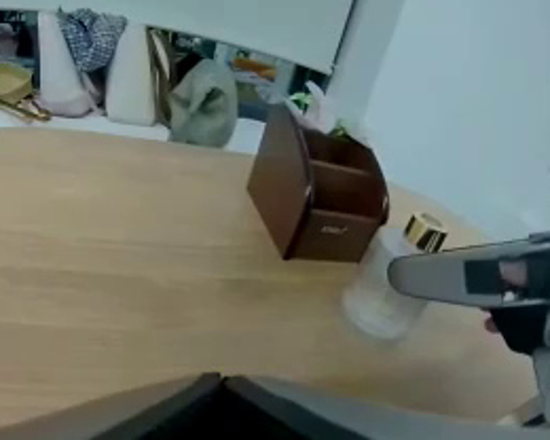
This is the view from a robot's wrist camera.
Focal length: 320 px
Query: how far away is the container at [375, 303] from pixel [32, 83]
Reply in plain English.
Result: Taking depth into account, pixel [32, 83] and the container at [375, 303] are 89.8 cm apart.
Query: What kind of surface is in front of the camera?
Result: It is a light wood-grain tabletop.
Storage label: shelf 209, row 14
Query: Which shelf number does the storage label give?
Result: Shelf 209
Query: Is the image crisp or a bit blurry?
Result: A bit blurry
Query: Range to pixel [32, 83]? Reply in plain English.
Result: Pixel [32, 83] is at a depth of 63.9 cm.
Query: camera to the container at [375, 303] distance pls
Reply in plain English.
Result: The container at [375, 303] has a depth from the camera of 25.0 cm.
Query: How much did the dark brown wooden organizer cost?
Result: The photo doesn't show its price, so I can't tell.
